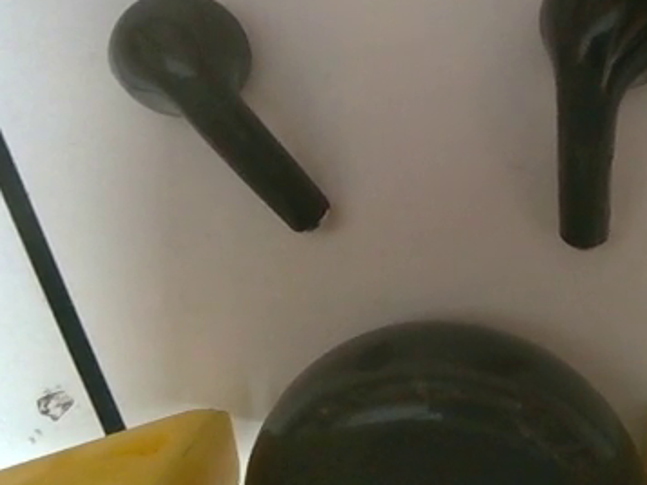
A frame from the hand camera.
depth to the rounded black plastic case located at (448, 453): 79 mm.
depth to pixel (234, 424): 108 mm.
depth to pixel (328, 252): 95 mm.
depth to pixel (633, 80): 70 mm.
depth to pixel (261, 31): 88 mm.
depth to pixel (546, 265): 87 mm.
